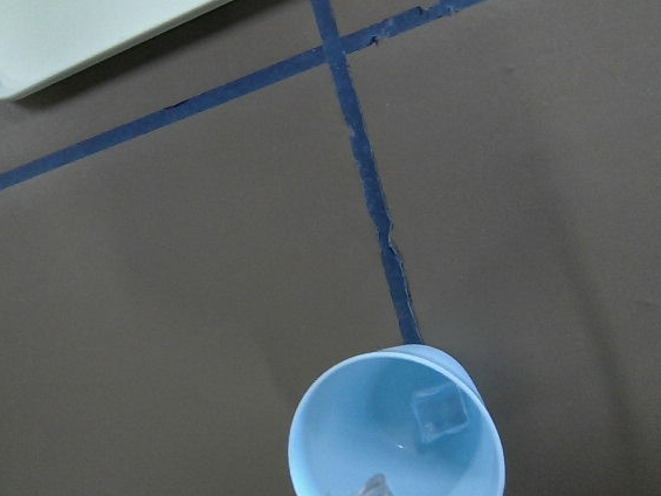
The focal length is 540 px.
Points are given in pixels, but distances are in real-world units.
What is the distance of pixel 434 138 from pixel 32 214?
0.248m

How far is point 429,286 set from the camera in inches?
10.63

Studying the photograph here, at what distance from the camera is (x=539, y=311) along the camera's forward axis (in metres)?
0.256

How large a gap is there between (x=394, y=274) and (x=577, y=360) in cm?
9.4

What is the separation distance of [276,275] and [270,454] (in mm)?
97

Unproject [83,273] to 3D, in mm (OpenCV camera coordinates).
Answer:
(-148, 15, 325)

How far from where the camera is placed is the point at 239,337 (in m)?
0.298

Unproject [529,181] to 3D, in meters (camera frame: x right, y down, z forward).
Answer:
(0.095, -0.032, 0.258)

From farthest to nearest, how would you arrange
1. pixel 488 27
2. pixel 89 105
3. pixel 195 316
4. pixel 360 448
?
pixel 89 105, pixel 195 316, pixel 488 27, pixel 360 448

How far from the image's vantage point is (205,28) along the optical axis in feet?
1.001

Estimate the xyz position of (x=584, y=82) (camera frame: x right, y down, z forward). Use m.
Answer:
(0.118, -0.077, 0.252)

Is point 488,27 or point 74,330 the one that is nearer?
point 488,27

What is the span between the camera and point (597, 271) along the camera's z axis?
0.819 ft

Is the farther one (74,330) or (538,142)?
(74,330)

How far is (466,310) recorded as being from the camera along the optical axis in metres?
0.265

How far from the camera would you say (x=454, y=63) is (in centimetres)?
26.8

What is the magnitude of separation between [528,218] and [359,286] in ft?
0.291

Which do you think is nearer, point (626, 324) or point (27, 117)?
point (626, 324)

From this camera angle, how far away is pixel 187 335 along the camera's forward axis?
306mm

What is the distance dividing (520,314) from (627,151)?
89 millimetres

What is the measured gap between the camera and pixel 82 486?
0.324 meters

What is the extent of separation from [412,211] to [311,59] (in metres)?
0.098

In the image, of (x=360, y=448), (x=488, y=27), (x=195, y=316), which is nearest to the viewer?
(x=360, y=448)
